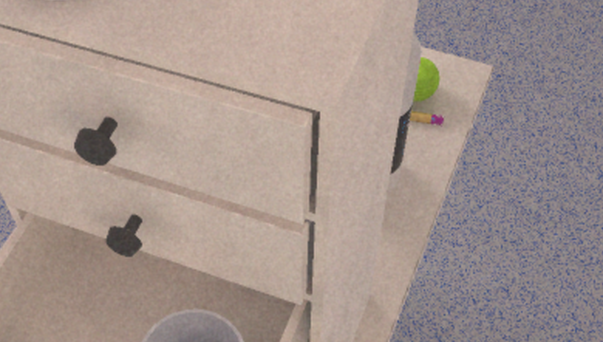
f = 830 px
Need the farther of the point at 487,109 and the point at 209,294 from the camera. The point at 487,109.
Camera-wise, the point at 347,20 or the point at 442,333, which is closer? The point at 347,20.
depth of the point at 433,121 About 1.202 m.
